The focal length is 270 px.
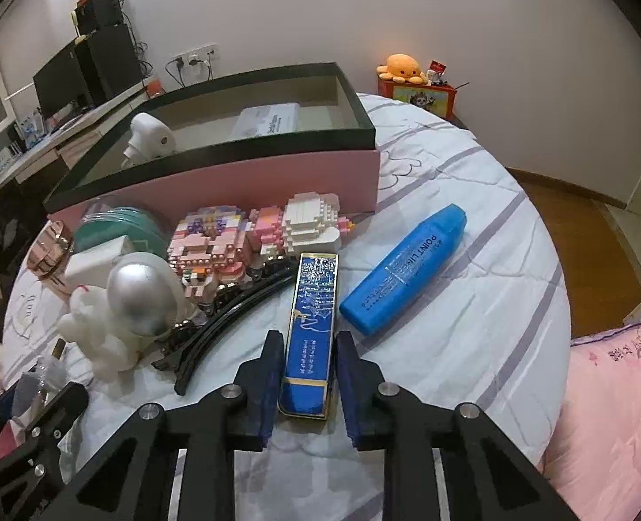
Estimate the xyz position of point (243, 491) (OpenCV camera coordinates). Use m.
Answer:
(-0.030, 0.094, 0.078)

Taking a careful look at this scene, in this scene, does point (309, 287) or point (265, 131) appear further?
point (265, 131)

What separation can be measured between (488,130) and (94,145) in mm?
1674

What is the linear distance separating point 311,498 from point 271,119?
0.252 meters

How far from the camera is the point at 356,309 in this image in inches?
4.73

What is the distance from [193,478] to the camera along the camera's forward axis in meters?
0.041

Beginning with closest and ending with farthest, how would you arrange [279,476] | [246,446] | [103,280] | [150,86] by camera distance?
1. [246,446]
2. [279,476]
3. [103,280]
4. [150,86]

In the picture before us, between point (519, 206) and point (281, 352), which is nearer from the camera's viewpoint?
point (281, 352)

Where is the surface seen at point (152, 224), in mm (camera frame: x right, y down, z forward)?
(-109, -25, 153)

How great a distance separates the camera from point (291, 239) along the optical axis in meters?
0.142

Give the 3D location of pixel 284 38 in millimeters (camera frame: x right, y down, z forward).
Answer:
(-147, -1008, 917)

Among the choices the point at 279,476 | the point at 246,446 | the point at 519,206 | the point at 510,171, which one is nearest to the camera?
the point at 246,446

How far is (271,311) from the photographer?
0.135 meters

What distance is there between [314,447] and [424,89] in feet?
4.011

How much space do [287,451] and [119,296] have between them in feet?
0.333

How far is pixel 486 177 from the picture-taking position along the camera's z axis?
200mm

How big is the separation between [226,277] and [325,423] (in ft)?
0.292

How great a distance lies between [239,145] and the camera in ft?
0.459

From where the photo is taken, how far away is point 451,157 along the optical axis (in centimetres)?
21.8

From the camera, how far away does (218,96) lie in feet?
0.983

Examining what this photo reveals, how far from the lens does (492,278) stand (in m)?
0.137

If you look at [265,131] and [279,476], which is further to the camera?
[265,131]

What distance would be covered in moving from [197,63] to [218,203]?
1325 millimetres
